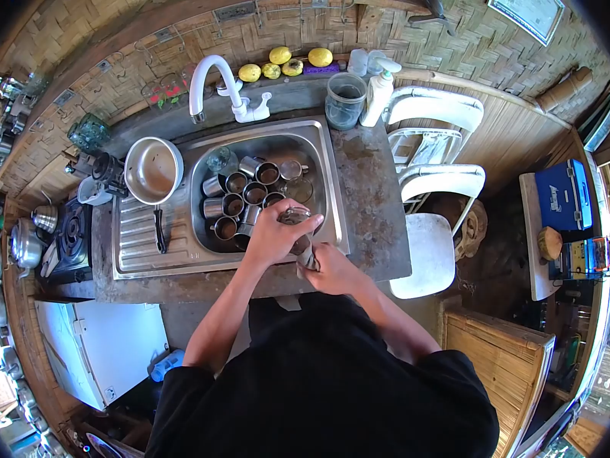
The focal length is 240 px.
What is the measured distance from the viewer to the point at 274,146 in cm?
66.9

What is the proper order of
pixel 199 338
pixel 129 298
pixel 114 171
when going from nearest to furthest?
pixel 199 338
pixel 114 171
pixel 129 298

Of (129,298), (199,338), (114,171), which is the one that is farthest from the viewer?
(129,298)

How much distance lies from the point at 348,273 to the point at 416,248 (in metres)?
0.76

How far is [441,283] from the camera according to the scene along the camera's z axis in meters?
0.94

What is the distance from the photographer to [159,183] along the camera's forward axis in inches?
23.68

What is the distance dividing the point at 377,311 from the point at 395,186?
35.7 centimetres

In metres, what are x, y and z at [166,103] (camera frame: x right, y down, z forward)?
(-0.379, -0.355, 0.497)

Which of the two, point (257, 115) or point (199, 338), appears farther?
point (257, 115)

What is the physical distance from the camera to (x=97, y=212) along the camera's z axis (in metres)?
0.60

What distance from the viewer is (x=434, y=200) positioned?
1304 mm

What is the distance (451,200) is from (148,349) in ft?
6.81

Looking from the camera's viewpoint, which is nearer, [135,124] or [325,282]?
[325,282]

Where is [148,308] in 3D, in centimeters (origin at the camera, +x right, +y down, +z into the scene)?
(-100.9, 50.5, 119.9)

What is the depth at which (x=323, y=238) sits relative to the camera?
22.62 inches

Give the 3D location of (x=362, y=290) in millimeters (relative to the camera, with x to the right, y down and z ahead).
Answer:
(94, 100, 368)

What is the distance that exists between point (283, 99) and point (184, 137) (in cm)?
33.3

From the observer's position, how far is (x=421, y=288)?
0.95 metres

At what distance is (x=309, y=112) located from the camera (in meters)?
0.63

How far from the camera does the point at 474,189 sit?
0.73 m

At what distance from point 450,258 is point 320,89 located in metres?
0.92

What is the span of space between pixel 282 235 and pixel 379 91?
405 mm

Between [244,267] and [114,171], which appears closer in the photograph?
[244,267]
